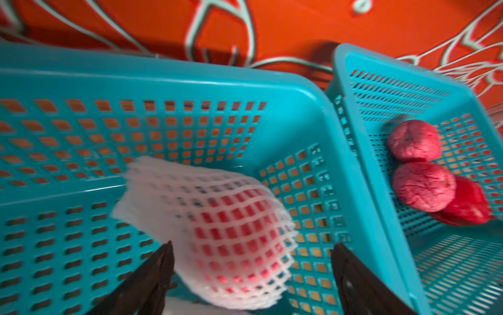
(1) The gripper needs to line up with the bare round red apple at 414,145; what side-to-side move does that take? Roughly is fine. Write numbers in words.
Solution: Two hundred sixty millimetres to the right.
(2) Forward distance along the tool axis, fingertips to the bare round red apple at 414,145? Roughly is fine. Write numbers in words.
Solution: One hundred ninety-eight millimetres.
